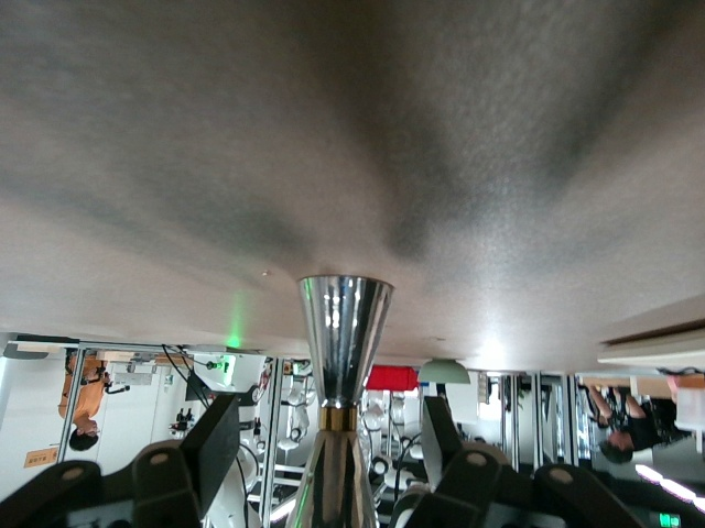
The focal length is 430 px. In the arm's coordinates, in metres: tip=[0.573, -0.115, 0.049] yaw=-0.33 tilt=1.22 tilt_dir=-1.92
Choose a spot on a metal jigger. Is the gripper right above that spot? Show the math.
Metal jigger: pixel (345, 330)
Going straight down, the gripper lands at: (329, 429)
Gap right in the image: about 0.005 m
Gap up in the image: about 0.016 m
Image right, in the arm's axes = (cos(yaw), sin(yaw)) = (cos(-0.33), sin(-0.33)) = (0.946, -0.324)
Image up, in the arm's axes = (-sin(yaw), cos(yaw)) = (0.324, 0.946)
Move = gap right * image right + gap up * image up = 0.005 * (0.946, -0.324) + 0.016 * (0.324, 0.946) = (0.010, 0.014) m
Goal = tip + move = (0.573, -0.115) + (0.010, 0.014) = (0.583, -0.101) m
Length of the move = sqrt(0.010^2 + 0.014^2) = 0.017 m
Lined up (within 0.02 m)? 0.017 < 0.02, so yes
